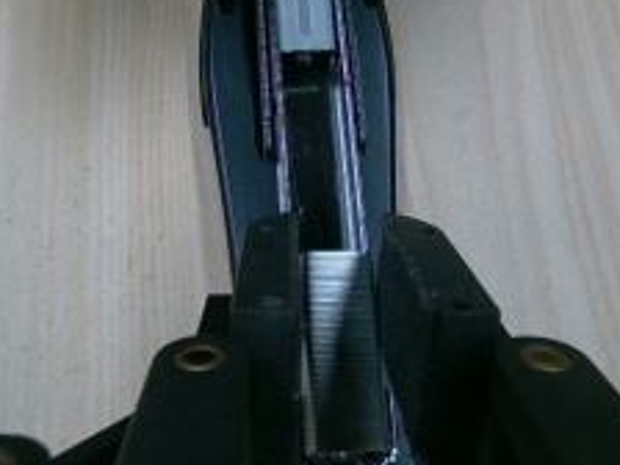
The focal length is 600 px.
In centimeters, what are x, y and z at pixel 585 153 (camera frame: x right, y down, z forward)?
(7.9, -2.3, 17.4)

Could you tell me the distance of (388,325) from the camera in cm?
9.3

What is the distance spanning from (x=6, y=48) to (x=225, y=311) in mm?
133

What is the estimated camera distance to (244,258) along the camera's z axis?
87mm

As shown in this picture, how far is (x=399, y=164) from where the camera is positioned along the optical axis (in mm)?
171

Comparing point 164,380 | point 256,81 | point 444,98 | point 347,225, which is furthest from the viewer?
point 444,98

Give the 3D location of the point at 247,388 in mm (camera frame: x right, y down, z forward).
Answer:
(-7, 17, 66)

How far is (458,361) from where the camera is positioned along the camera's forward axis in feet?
0.248

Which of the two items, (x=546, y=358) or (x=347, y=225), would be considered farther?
(x=347, y=225)

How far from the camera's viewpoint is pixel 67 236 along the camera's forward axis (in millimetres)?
160

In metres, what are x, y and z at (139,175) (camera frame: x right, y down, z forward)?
(-0.047, -0.016, 0.166)

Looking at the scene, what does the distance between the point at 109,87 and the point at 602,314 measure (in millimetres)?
151

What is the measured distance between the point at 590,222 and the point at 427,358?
11.4 cm

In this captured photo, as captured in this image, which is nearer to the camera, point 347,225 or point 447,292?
point 447,292

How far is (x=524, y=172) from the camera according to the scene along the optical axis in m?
0.172

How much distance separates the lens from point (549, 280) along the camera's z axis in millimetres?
164

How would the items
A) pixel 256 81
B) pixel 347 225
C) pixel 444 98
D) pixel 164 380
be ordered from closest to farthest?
pixel 164 380 < pixel 347 225 < pixel 256 81 < pixel 444 98

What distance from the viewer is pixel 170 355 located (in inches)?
2.81

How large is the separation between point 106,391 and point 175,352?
90 millimetres

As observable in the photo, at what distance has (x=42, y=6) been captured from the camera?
178 mm

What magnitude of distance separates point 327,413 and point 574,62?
139 millimetres

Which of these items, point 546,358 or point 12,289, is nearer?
point 546,358

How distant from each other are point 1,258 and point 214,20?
0.281ft
